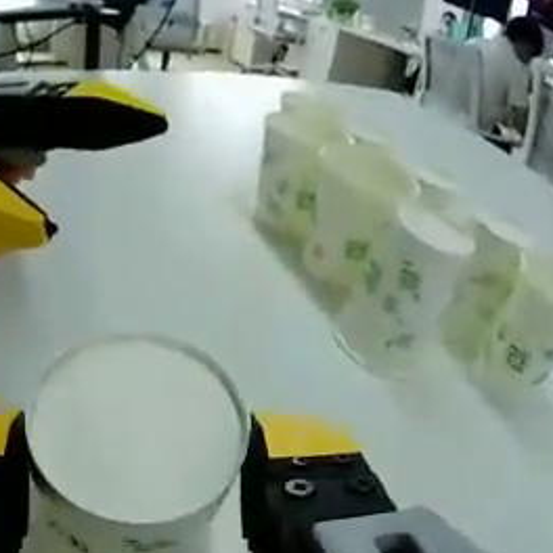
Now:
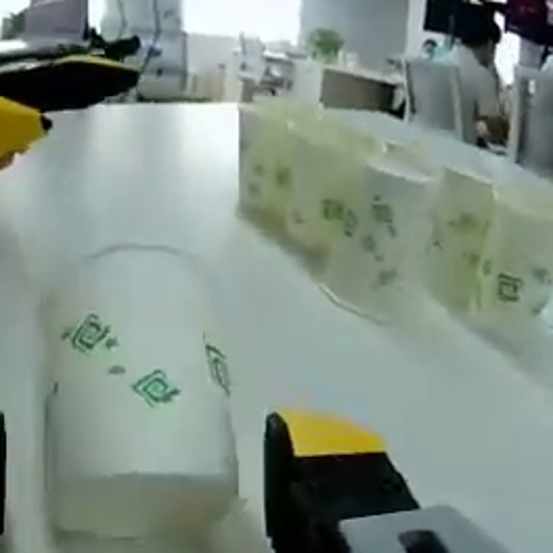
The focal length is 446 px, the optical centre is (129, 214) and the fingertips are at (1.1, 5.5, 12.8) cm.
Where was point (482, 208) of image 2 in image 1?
[507, 270]
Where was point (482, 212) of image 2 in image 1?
[506, 274]
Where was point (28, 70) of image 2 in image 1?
[30, 94]
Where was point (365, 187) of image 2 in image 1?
[396, 246]
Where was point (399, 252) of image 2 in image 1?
[420, 315]
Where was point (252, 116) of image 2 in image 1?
[280, 133]
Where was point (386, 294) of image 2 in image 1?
[402, 356]
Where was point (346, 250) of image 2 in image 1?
[366, 301]
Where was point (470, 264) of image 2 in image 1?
[484, 319]
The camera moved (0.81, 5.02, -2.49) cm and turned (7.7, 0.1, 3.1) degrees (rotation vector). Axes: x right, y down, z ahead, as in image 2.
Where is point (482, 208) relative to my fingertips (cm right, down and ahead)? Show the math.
Same point in image 1: (507, 270)
Lens distortion: too large to triangulate
Depth ≈ 21.0 cm
Right of the camera ≈ 21.7 cm
Down from the camera ≈ -0.4 cm
From the fingertips = (right, down, depth) - fingertips = (21.7, -0.4, 21.0) - (1.1, 5.5, 12.8) = (20.6, -5.9, 8.2) cm
If I closed now, would that point be between the fingertips? no
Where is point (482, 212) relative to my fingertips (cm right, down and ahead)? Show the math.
Same point in image 1: (506, 274)
Lens distortion: too large to triangulate
Depth ≈ 21.0 cm
Right of the camera ≈ 21.7 cm
Down from the camera ≈ -0.1 cm
From the fingertips = (right, down, depth) - fingertips = (21.7, -0.1, 21.0) - (1.1, 5.5, 12.8) = (20.6, -5.6, 8.2) cm
If I closed now, would that point be between the fingertips? no
